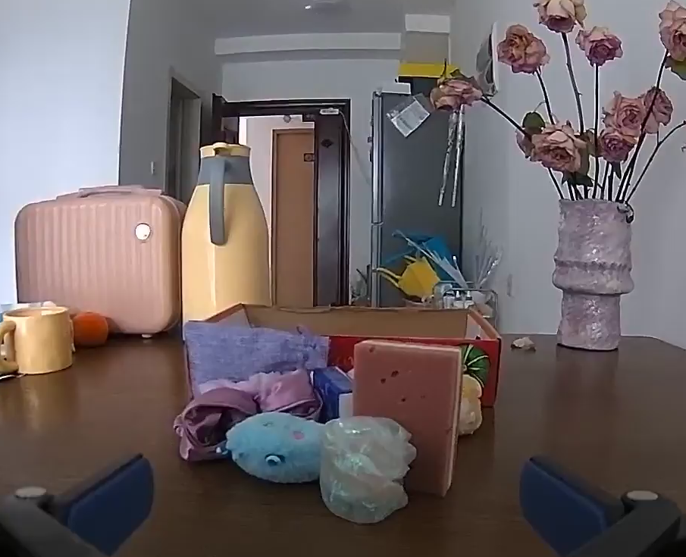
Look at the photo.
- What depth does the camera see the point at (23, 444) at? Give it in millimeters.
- It's 417mm away.
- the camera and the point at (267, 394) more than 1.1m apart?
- No
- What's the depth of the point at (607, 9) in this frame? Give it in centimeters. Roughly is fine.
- It's about 115cm away.
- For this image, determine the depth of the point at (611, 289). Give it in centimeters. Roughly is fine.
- It's roughly 82cm from the lens.
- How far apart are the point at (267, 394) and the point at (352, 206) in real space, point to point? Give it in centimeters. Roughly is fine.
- Just about 469cm.
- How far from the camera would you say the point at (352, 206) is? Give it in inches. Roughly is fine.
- Close to 200in.
